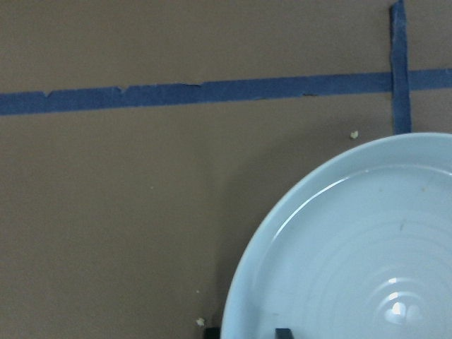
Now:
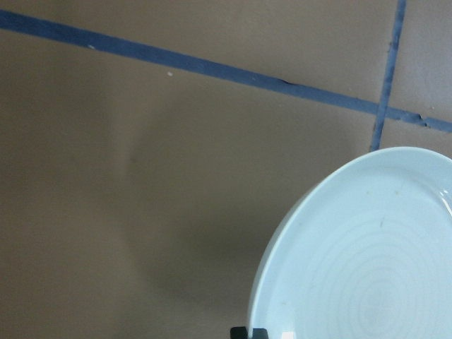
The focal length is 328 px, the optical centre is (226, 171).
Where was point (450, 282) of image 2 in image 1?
out of view
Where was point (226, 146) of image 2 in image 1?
out of view
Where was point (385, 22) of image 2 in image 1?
out of view
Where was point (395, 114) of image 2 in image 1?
out of view
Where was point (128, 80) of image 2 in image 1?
out of view
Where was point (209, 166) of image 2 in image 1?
out of view
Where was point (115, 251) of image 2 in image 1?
out of view
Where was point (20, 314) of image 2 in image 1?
out of view
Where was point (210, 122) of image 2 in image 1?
out of view
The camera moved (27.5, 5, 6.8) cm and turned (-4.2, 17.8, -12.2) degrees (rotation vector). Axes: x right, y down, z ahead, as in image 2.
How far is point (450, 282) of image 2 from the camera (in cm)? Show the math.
Match in image 1: out of view, so can't triangulate
Estimated depth ≈ 22.9 cm
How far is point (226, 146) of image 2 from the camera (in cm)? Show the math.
Match in image 1: out of view, so can't triangulate
Estimated depth ≈ 22.9 cm
